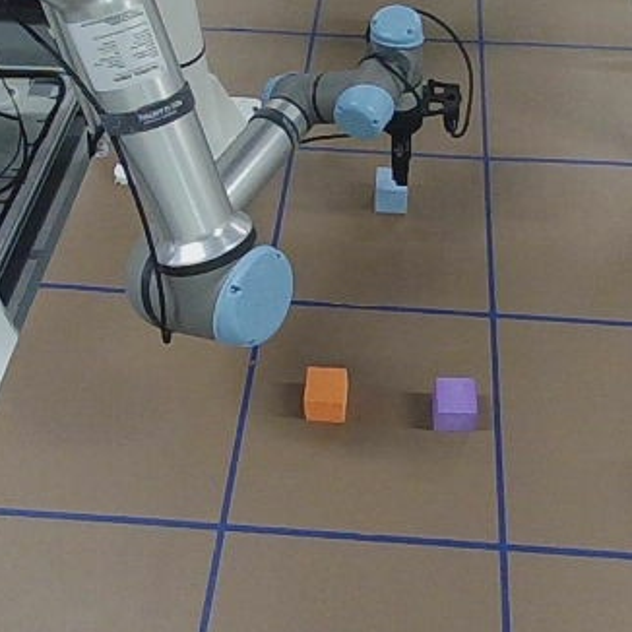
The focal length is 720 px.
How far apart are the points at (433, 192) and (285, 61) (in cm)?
52.3
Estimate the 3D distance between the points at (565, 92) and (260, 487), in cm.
109.5
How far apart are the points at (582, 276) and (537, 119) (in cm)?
42.8
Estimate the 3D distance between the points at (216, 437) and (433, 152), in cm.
74.0
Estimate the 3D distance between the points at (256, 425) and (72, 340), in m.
0.354
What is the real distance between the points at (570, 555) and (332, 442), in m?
0.376
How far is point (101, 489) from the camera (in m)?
1.048
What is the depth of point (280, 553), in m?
0.996
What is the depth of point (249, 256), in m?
0.774
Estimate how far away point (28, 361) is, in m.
1.175
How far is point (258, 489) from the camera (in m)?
1.052
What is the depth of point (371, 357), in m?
1.182
